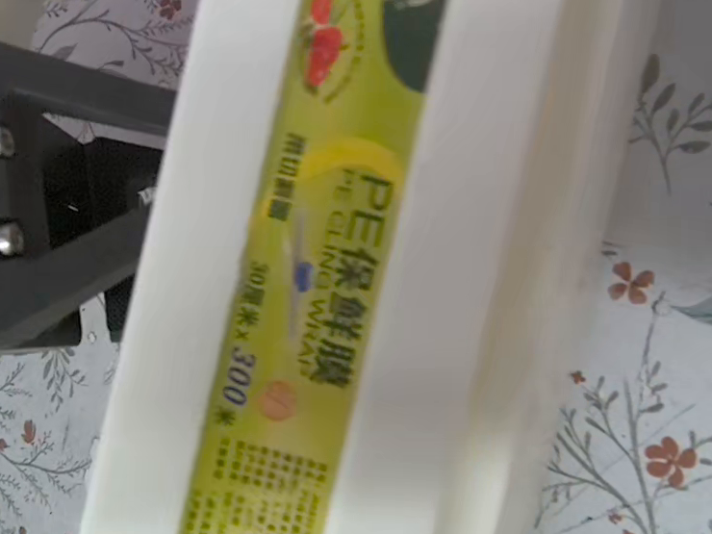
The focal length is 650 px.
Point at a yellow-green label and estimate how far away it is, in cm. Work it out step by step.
Position in the image: (328, 207)
Opposite edges: (221, 351), (357, 383)
Span in pixels = √((357 - 221)² + (383 - 351)²) = 140 px
True span ≈ 2.3 cm
Distance from the camera = focal length · true span / span in pixels = 650 · 2.3 / 140 = 10.7 cm
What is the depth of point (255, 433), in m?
0.106
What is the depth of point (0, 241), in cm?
14.1
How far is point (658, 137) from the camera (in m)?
0.202
